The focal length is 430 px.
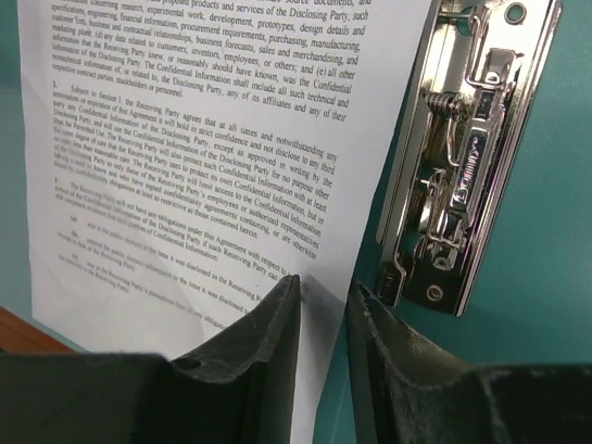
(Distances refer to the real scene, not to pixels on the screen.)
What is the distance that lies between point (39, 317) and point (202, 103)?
18.6cm

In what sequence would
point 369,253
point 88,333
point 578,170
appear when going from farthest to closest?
point 88,333
point 369,253
point 578,170

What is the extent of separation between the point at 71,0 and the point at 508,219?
211mm

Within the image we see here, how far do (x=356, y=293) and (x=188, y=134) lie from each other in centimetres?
10.5

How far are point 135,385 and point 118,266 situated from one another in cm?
20.6

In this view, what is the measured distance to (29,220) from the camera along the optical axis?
10.09 inches

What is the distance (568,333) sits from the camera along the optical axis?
0.128m

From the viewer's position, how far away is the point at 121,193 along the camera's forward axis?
213 millimetres

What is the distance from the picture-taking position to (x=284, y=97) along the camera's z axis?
0.520ft

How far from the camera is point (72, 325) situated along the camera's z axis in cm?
25.5

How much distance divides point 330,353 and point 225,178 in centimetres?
8.3

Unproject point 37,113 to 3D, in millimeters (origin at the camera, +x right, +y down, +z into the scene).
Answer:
(-134, -57, 232)

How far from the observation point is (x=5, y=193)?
264 millimetres

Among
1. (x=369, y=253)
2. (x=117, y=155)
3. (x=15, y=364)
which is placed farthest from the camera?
(x=117, y=155)

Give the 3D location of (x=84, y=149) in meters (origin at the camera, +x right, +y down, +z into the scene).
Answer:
(-0.105, -0.036, 0.219)

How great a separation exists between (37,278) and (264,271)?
16.5 cm

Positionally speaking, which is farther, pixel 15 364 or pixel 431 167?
pixel 431 167

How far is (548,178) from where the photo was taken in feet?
0.406

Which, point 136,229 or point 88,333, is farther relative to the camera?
point 88,333

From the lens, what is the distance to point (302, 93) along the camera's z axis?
0.155 meters

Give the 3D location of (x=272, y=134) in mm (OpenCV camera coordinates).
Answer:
(-9, -33, 164)

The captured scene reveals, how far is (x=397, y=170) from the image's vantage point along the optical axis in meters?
0.140

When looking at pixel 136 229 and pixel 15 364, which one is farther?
pixel 136 229
